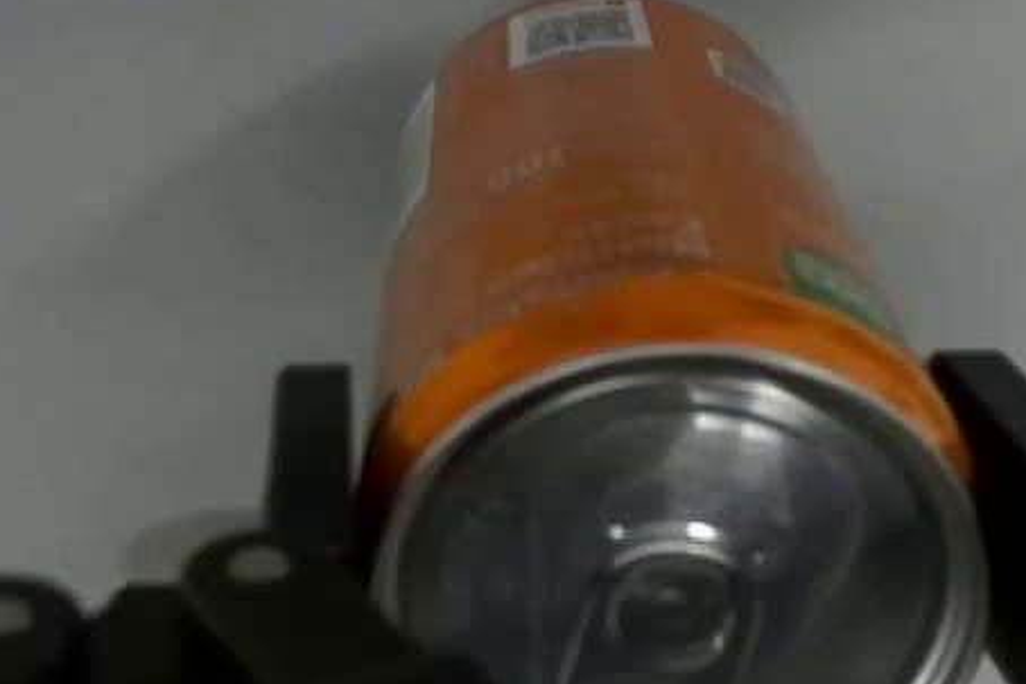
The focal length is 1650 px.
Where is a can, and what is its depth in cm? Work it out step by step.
Location: (672, 515)
Edges: (376, 562), (884, 303)
Apparent size = sqrt((884 - 376)^2 + (562 - 303)^2) = 570 px
True size: about 5.1 cm
Depth = focal length * true size / apparent size = 1650 * 5.1 / 570 = 14.8 cm
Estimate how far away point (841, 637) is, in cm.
14.7
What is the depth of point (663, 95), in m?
0.183
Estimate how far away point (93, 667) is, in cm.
11.8
